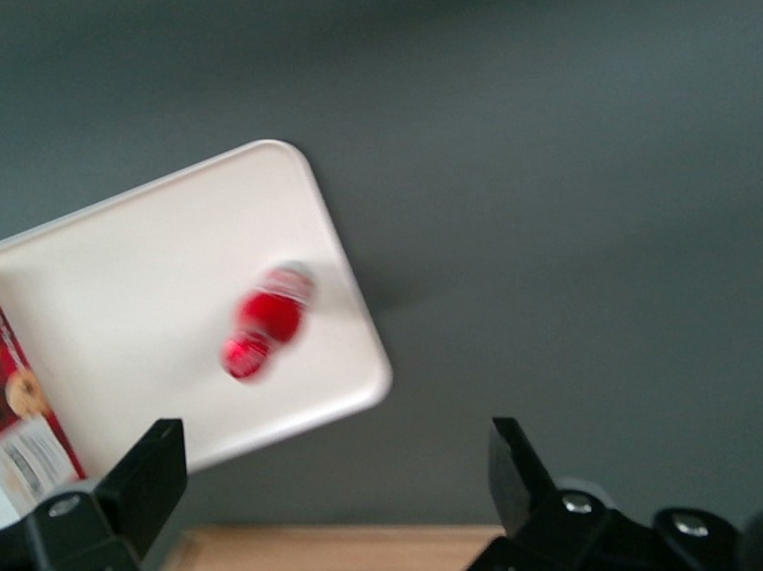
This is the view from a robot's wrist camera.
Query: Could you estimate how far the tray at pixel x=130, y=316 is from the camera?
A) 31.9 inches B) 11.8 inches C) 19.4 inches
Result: C
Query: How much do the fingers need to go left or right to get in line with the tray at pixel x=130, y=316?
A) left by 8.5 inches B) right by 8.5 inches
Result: A
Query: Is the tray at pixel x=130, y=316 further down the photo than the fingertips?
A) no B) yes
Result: A
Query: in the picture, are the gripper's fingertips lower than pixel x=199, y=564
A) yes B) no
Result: B
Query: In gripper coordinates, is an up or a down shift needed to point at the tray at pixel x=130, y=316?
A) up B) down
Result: B
